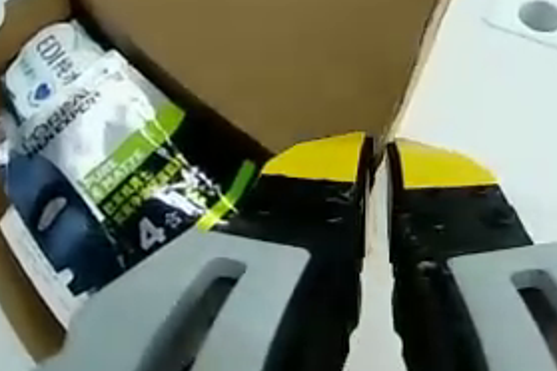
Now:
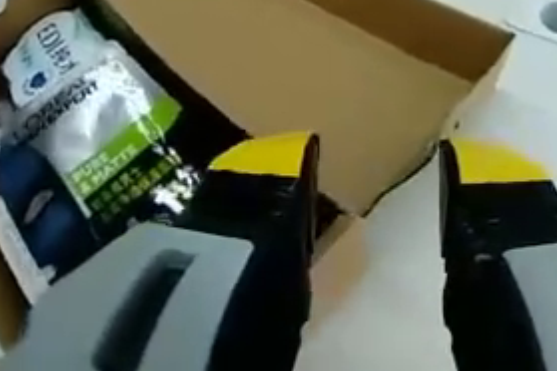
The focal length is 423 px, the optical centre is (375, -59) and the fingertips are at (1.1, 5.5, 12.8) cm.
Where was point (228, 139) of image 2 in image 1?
[232, 141]
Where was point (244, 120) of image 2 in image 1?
[245, 123]
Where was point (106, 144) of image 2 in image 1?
[114, 150]
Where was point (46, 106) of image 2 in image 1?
[53, 117]
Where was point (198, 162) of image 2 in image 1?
[205, 164]
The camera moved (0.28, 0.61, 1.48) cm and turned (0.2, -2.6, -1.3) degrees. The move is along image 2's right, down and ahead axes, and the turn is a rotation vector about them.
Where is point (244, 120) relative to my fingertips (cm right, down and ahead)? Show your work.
Match in image 1: (245, 123)
Lens distortion: large, but it has little effect on this depth
Corrected for the turn = (245, 123) rotated by (-0.2, 2.6, 1.3) degrees = (262, 120)
Shift in x = 262 − 244 = 18 px
Pixels from centre = 262 − 375 = -113 px
Depth = (focal length × move right − pixels from centre × move ahead) / shift = (423 × 0.28 − (-113) × 1.48) / 18 = (118.44 − (-167.24)) / 18 = 285.68 / 18 = 15.9 cm
Right of the camera ≈ -5.4 cm
Down from the camera ≈ 7.4 cm
From the fingertips = (right, down, depth) − fingertips = (-5.4, 7.4, 15.9) − (1.1, 5.5, 12.8) = (-6.5, 1.9, 3.1) cm
Would the fingertips close on that exact spot? no
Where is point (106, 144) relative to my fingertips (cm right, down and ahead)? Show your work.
Match in image 1: (114, 150)
Lens distortion: large, but it has little effect on this depth
Corrected for the turn = (114, 150) rotated by (-0.2, 2.6, 1.3) degrees = (135, 141)
Shift in x = 135 − 106 = 29 px
Pixels from centre = 135 − 375 = -240 px
Depth = (focal length × move right − pixels from centre × move ahead) / shift = (423 × 0.28 − (-240) × 1.48) / 29 = (118.44 − (-355.2)) / 29 = 473.64 / 29 = 16.3 cm
Right of the camera ≈ -13.5 cm
Down from the camera ≈ 10.2 cm
From the fingertips = (right, down, depth) − fingertips = (-13.5, 10.2, 16.3) − (1.1, 5.5, 12.8) = (-14.6, 4.7, 3.5) cm
Would the fingertips close on that exact spot? no
